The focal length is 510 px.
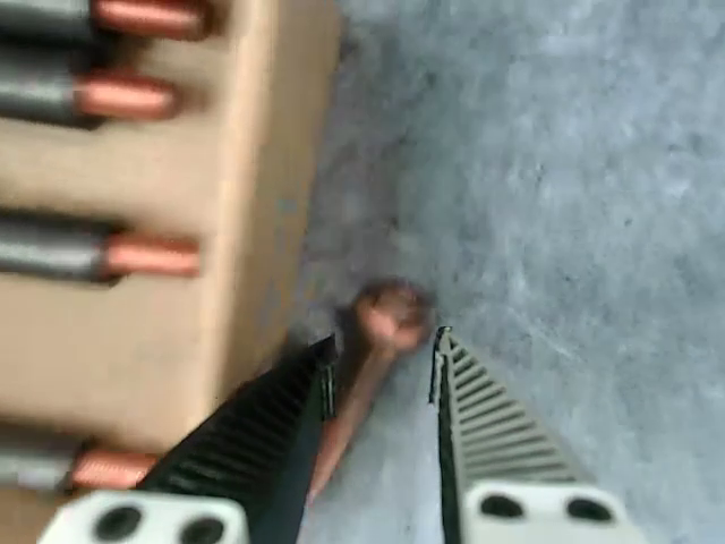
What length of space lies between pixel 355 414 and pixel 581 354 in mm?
57

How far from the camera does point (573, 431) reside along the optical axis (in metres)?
0.13

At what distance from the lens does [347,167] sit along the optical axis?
0.362 ft

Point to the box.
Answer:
(271, 147)

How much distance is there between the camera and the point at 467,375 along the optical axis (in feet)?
0.35

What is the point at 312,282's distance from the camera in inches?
4.77

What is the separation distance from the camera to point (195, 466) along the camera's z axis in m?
0.09

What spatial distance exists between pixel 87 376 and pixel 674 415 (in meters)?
0.15

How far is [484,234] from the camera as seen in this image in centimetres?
11.3

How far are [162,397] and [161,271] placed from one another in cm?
4.1

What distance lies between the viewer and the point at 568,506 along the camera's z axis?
7.9 centimetres

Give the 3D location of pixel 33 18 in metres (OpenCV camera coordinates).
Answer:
(-0.062, -0.048, 0.096)

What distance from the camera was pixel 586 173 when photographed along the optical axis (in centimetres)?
10.5

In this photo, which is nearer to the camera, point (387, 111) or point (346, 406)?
point (387, 111)

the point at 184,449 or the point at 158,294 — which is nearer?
the point at 184,449

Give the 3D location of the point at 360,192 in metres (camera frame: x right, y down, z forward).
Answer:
(0.000, -0.018, 0.112)

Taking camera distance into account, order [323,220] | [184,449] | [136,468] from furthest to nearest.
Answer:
[136,468] → [323,220] → [184,449]

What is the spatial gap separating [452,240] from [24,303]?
0.357ft
